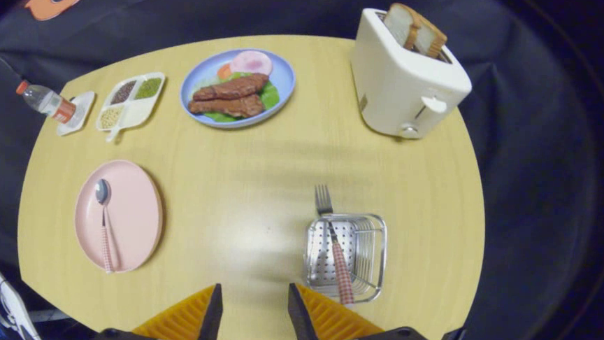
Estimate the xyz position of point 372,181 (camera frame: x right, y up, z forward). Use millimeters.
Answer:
(109, -18, 334)

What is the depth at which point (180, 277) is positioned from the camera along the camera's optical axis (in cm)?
26.3

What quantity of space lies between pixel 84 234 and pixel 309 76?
0.554 m

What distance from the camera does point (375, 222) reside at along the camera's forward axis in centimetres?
31.0

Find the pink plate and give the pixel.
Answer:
(139,215)

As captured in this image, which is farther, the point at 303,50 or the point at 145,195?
the point at 303,50

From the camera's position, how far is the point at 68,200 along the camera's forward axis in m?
0.279

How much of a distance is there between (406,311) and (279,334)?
0.204 m

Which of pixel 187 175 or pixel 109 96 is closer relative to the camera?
pixel 187 175

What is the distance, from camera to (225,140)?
1.147ft

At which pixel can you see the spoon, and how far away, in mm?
[105,225], 268 mm

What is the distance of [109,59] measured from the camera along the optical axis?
1.544 ft

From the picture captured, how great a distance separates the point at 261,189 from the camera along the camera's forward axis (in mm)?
323

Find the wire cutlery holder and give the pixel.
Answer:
(371, 271)

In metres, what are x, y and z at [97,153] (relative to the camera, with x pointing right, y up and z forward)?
(-0.419, 0.055, 0.325)

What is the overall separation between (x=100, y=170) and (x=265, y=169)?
30.9 cm

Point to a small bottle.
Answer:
(45, 101)

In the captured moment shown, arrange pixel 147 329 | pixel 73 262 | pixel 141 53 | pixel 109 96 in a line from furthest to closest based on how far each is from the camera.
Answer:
pixel 141 53, pixel 109 96, pixel 73 262, pixel 147 329

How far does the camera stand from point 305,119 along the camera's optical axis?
14.51 inches

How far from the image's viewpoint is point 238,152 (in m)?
0.343

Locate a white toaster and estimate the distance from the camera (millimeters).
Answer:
(406, 78), 221 millimeters

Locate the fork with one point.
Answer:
(333,243)
